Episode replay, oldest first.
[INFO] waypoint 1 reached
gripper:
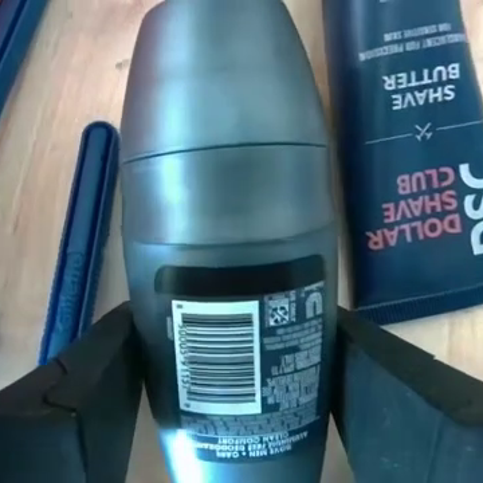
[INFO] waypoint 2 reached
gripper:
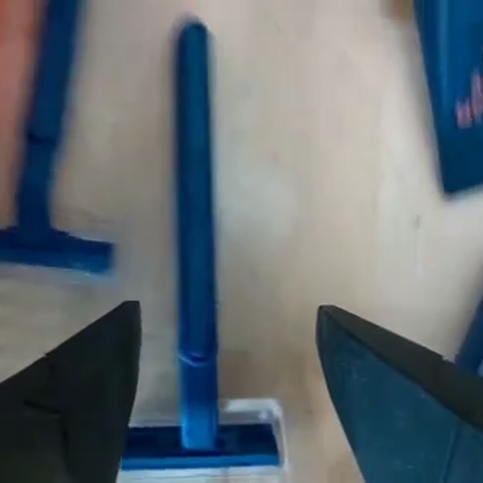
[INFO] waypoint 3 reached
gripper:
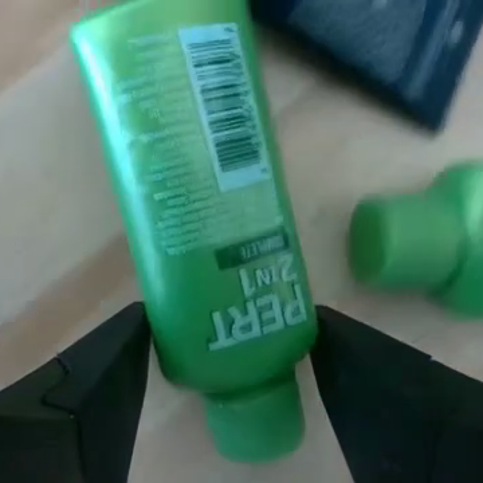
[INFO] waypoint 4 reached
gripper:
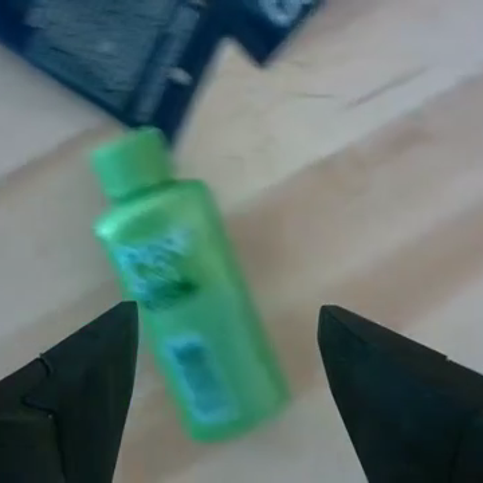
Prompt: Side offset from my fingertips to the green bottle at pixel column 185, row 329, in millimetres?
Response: left by 12 millimetres

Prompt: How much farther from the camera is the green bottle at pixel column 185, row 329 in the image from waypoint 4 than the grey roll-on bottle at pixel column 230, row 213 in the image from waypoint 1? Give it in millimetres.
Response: 55 millimetres

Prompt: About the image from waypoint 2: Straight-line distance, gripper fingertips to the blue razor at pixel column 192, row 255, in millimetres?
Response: 19 millimetres

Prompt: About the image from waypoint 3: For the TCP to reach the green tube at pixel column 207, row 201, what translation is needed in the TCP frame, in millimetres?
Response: left by 7 millimetres, up by 35 millimetres, back by 16 millimetres

